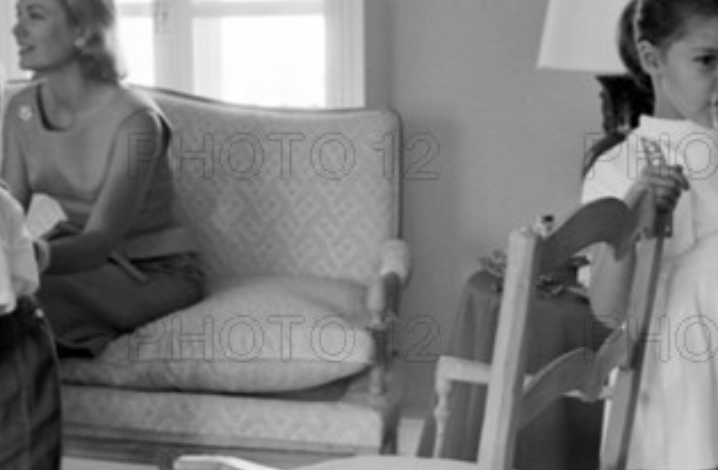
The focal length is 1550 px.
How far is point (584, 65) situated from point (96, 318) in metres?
1.25

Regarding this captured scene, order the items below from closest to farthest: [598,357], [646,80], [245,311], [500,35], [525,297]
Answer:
[525,297] < [598,357] < [646,80] < [245,311] < [500,35]

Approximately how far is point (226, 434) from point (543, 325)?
2.93ft

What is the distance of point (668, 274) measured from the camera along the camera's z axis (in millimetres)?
2418

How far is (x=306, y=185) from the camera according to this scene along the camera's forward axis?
12.9ft

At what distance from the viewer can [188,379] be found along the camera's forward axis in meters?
3.40

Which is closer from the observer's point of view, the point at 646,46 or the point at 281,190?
the point at 646,46

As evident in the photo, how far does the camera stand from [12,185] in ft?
12.2

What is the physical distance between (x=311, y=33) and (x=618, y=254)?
2.54 meters

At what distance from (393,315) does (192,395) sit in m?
0.48

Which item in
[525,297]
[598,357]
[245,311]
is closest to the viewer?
[525,297]

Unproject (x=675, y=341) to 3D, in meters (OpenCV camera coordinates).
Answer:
(0.48, 0.16, 2.36)

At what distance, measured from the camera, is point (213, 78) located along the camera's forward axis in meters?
4.62

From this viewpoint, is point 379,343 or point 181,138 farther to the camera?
point 181,138

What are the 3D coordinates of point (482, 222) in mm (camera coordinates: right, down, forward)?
(340, -35, 4275)

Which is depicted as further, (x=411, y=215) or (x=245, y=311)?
(x=411, y=215)

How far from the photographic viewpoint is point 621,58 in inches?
129

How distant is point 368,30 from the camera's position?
4.23 m

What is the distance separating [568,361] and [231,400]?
4.77 feet

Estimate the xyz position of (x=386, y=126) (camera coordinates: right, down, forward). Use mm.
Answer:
(69, -272, 3879)

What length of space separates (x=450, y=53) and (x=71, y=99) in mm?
1118

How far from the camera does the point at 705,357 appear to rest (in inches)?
92.1

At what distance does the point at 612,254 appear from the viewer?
2.26 metres
